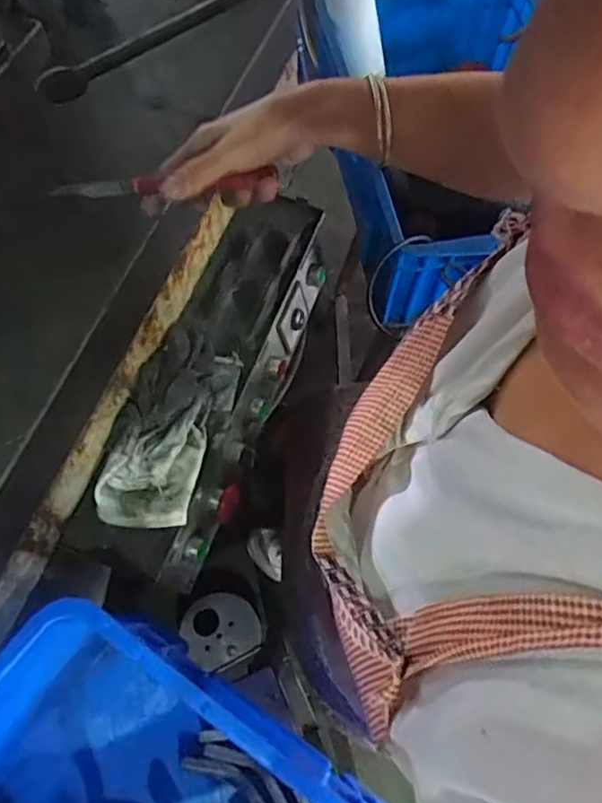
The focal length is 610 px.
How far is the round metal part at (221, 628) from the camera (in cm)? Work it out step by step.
Opposite edges: (187, 654), (258, 616)
Actual size ≈ 15.2 cm
Size in pixels = √((258 − 187)² + (654 − 616)²) = 81 px
Depth = focal length × actual size ÷ size in pixels = 610 × 15.2 ÷ 81 = 114.5 cm
